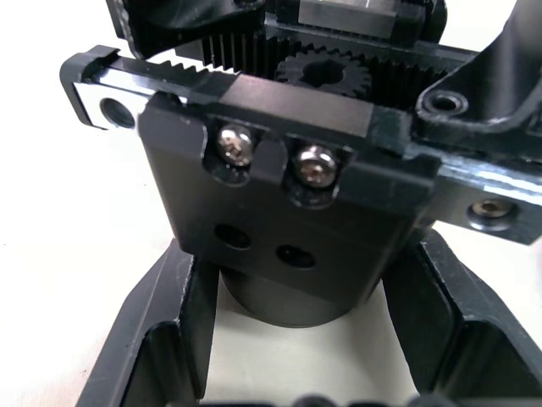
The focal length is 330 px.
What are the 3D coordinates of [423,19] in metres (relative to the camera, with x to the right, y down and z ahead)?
(0.029, -0.035, 0.063)

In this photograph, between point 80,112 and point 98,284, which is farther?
point 98,284

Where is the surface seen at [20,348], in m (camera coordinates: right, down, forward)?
(-0.064, 0.038, 0.084)

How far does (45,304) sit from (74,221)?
2.7 centimetres

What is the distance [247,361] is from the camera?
8.4 cm

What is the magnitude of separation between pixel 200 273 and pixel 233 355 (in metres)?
0.029

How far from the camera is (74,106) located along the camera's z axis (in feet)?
0.206

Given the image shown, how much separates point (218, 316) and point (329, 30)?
0.074 meters

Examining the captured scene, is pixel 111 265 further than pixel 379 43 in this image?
Yes

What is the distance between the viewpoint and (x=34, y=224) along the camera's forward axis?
107mm

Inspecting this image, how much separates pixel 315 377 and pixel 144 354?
45mm

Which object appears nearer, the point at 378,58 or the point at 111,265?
the point at 378,58

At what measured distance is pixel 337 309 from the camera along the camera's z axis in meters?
0.079

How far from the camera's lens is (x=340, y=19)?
6.5cm

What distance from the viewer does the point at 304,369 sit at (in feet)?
0.273

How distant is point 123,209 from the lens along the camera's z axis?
0.363 ft

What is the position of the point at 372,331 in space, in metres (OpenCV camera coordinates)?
(0.027, 0.035, 0.088)

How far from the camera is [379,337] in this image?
88mm

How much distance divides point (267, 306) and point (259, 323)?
0.017m

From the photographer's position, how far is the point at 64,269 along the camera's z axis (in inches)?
3.82

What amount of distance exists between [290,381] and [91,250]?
69 millimetres
